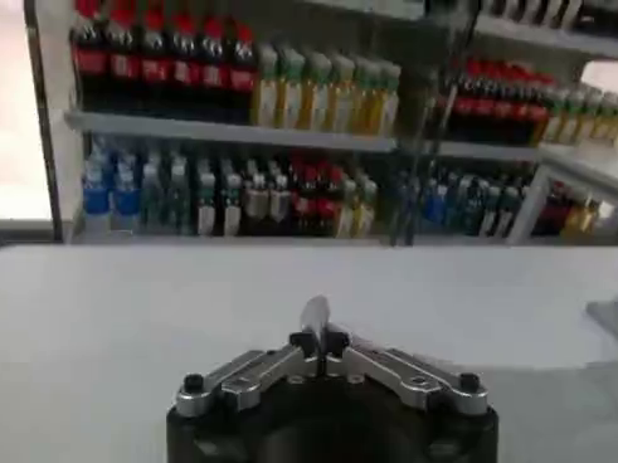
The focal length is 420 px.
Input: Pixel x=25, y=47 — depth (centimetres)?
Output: 136 cm
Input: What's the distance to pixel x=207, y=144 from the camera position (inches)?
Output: 52 in
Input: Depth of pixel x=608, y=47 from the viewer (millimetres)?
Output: 1340 mm
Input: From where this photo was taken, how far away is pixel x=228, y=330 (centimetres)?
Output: 32 cm
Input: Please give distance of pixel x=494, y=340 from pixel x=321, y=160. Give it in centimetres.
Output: 104 cm
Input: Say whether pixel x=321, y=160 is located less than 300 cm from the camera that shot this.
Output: yes
